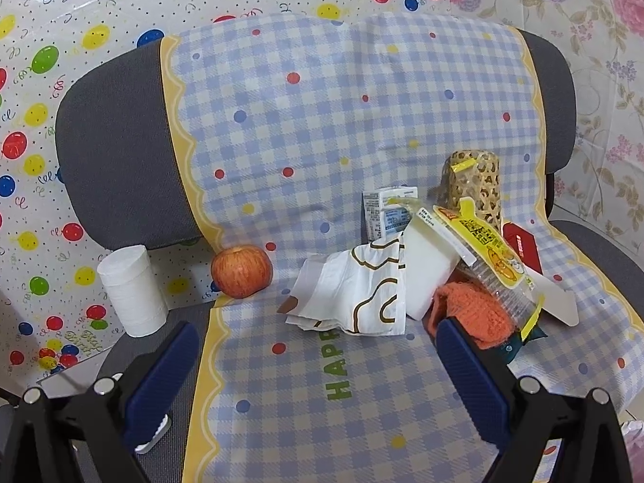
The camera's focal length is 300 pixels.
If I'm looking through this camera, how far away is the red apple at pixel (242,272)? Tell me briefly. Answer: Close to 37.1 cm.
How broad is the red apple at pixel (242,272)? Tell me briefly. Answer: The red apple at pixel (242,272): about 8.4 cm.
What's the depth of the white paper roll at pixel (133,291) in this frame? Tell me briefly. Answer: Maybe 31.4 cm.
